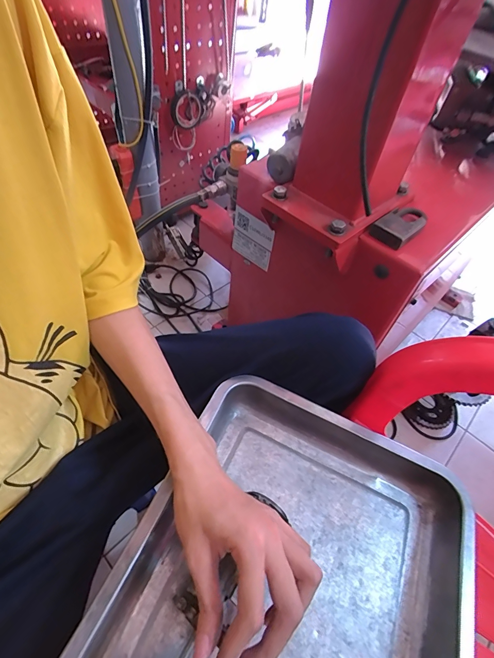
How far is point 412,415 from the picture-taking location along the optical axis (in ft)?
2.999

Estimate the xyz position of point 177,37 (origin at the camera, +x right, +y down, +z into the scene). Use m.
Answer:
(-0.185, -0.775, 0.900)

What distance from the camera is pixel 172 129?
3.454 feet

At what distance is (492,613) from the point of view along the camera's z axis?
1.158 ft

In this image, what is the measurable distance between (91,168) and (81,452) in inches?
11.61

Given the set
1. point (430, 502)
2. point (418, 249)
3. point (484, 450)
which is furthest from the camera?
point (484, 450)

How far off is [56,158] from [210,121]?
1.101 meters

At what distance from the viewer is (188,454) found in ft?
0.959

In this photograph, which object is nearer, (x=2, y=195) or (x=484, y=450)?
(x=2, y=195)

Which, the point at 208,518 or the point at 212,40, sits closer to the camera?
the point at 208,518

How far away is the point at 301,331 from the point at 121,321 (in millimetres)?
211

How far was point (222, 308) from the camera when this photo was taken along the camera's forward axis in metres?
1.093

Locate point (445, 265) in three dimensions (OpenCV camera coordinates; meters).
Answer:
(0.728, -0.233, 1.242)

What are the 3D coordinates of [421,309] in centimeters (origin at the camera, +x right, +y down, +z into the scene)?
(59.3, -6.6, 115.2)

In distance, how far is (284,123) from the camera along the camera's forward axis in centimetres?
215.7

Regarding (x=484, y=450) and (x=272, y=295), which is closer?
(x=272, y=295)

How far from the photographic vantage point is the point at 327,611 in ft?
1.023

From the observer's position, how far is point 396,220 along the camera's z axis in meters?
0.486

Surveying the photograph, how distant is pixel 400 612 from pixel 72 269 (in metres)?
0.438

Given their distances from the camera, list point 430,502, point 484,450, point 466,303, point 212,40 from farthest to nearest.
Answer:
1. point 466,303
2. point 212,40
3. point 484,450
4. point 430,502

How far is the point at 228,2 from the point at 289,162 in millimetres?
777

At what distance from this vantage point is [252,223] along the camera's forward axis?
2.097ft

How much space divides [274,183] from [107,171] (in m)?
0.319
